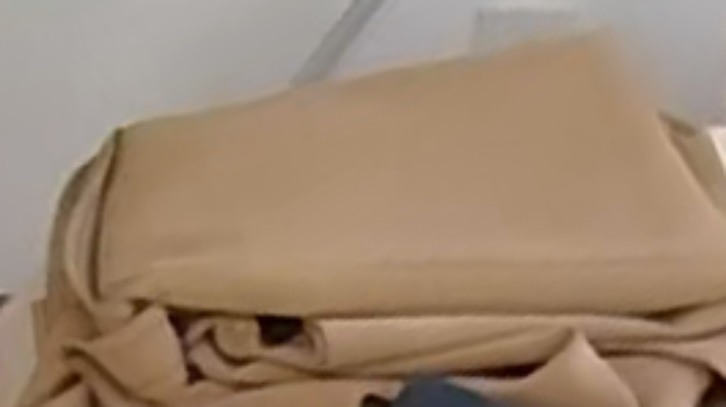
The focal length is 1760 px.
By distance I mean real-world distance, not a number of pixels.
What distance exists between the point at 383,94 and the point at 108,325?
310 millimetres

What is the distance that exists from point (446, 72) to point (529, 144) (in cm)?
13.1

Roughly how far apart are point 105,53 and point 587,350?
83.3 cm

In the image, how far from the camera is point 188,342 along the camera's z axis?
0.946 metres

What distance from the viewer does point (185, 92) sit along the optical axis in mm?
1633

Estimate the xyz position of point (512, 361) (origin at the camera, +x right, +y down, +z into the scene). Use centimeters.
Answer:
(7.8, 8.3, 91.5)

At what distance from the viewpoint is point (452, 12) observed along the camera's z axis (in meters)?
1.620

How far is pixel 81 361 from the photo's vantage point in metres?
0.931

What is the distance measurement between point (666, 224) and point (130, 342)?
12.09 inches

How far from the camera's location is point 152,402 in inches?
36.58

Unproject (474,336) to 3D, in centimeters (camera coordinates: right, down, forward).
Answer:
(5.9, 7.1, 93.2)

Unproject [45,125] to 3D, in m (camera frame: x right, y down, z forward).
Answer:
(-0.296, -0.073, 1.640)

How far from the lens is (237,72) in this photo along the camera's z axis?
1.623 m

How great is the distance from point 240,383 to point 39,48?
761 millimetres

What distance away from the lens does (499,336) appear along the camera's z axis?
92.7cm

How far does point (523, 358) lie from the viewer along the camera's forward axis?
2.988 feet

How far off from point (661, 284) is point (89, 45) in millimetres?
800

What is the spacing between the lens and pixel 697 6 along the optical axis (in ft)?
5.374
